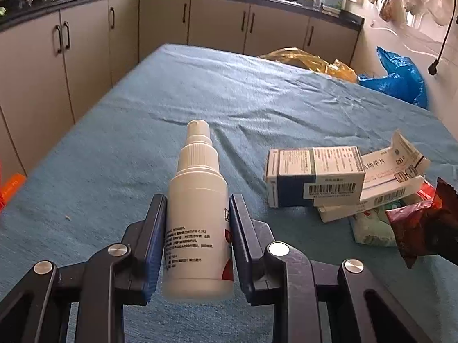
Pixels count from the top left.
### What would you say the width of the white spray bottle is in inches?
1.0 in

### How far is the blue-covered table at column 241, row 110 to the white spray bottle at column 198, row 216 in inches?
9.1 in

